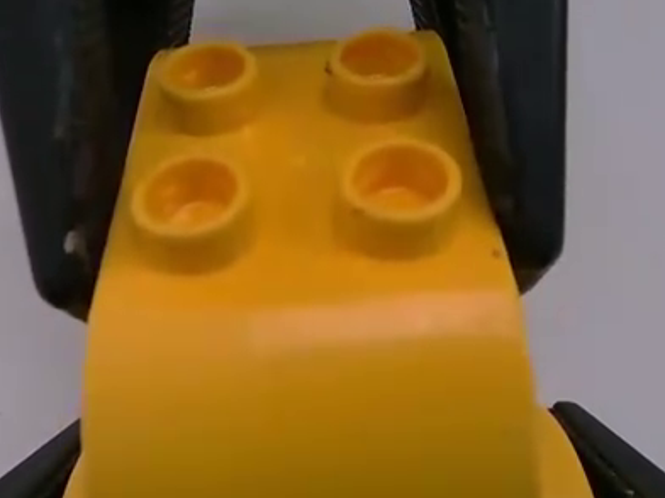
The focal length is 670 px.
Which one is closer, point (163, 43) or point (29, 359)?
point (163, 43)

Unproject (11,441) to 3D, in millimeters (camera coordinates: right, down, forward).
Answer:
(-51, 30, 106)

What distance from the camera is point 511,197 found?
55 mm

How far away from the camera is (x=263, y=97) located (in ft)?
0.23

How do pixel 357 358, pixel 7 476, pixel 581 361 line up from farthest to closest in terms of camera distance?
pixel 581 361
pixel 7 476
pixel 357 358

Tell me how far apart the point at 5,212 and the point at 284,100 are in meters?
0.09

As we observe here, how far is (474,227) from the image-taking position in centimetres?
5.6

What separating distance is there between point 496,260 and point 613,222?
85 millimetres

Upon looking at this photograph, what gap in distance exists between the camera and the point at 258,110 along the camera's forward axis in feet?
0.22

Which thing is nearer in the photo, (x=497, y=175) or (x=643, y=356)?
(x=497, y=175)

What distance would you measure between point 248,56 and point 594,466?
0.196 ft

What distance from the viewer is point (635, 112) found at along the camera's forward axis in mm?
146

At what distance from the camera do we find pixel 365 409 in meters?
0.05

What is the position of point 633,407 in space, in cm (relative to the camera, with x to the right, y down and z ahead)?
(4.8, 2.5, 10.8)

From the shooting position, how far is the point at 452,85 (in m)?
0.07

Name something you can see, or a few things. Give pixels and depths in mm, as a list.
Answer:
- curved yellow block (304, 370): 54 mm

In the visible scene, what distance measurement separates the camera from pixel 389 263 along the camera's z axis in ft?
0.18

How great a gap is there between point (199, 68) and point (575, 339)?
80 mm
